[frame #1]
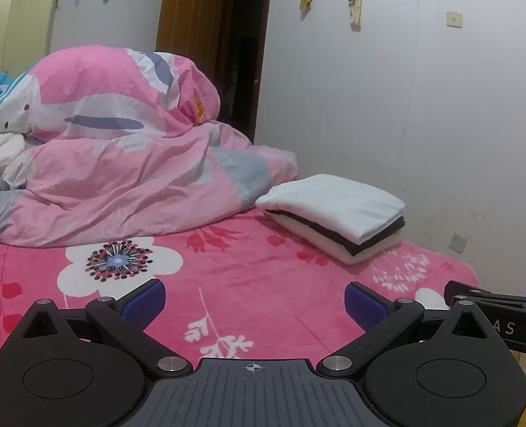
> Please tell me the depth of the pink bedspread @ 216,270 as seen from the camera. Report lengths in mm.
488 mm.
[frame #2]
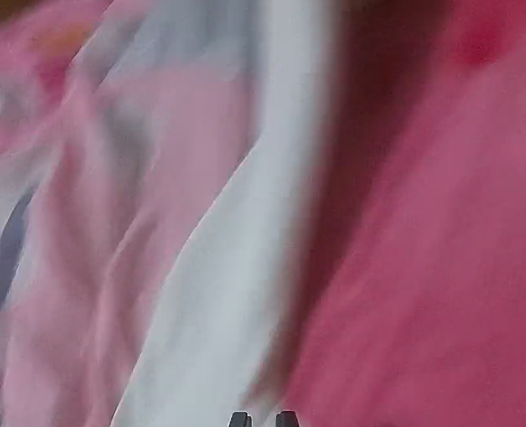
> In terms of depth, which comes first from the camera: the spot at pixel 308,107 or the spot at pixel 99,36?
The spot at pixel 308,107.
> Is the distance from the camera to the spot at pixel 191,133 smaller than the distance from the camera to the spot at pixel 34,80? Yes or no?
Yes.
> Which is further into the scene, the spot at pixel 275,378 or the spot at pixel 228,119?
The spot at pixel 228,119.
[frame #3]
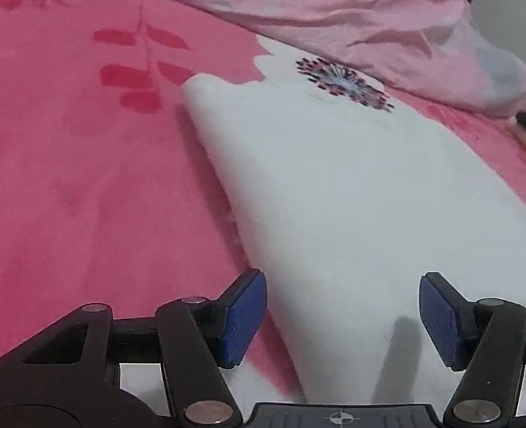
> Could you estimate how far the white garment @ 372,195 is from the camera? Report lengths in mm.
232 mm.
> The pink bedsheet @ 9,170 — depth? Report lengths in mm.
191 mm.
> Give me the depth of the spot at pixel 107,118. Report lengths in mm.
265 mm.
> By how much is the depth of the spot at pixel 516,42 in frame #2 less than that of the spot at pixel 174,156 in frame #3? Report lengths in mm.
112 mm.
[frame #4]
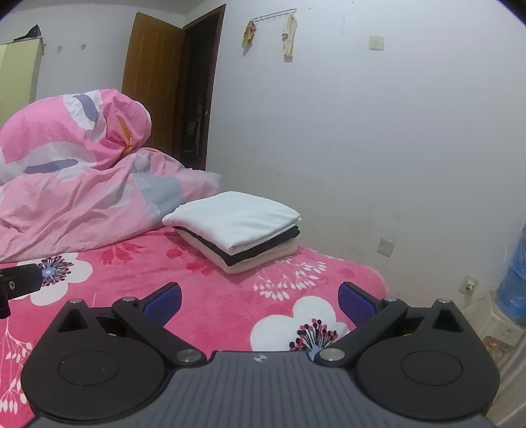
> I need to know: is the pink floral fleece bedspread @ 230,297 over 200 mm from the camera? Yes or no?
Yes.
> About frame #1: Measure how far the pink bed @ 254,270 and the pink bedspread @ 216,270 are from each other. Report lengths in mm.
67 mm.
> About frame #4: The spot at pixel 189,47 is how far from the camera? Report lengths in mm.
2156 mm.
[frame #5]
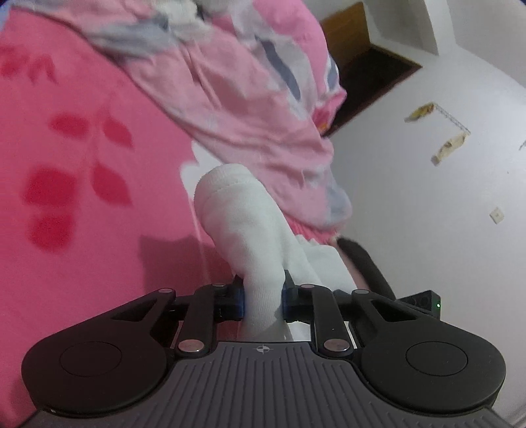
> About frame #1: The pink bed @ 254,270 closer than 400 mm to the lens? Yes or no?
No.
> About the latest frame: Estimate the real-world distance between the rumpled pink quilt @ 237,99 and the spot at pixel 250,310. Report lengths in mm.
469 mm.
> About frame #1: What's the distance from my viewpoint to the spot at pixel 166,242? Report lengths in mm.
550 mm.
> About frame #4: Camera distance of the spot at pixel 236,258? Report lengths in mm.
483 mm.
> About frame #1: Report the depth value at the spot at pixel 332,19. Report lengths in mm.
1396 mm.
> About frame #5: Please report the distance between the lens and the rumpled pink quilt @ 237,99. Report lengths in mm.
475 mm.
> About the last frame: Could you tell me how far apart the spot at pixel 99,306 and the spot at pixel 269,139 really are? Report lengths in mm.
471 mm.
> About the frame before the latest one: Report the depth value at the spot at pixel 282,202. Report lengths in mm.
1635 mm.
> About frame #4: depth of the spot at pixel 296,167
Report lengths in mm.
1495 mm.
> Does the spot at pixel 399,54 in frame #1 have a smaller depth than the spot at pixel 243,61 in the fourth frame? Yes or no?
Yes.
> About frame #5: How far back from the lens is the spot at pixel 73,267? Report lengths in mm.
119 mm.
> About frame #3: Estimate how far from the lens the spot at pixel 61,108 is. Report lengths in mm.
252 mm.
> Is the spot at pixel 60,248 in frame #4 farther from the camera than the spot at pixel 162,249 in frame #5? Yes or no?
Yes.
